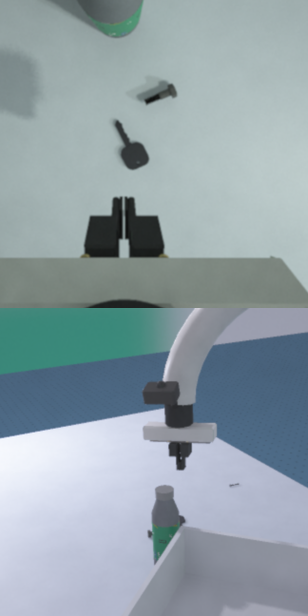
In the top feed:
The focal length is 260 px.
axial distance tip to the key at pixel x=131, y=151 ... 10.8 centimeters.
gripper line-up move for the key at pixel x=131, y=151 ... 0.9 centimeters to the right, 0.1 centimeters up.
